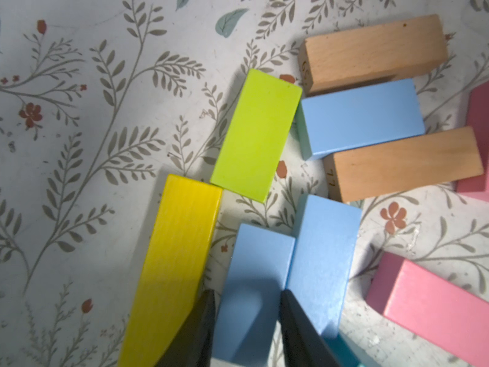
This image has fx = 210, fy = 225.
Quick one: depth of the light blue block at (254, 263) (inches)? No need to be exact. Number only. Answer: 4
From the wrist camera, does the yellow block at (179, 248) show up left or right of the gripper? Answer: left
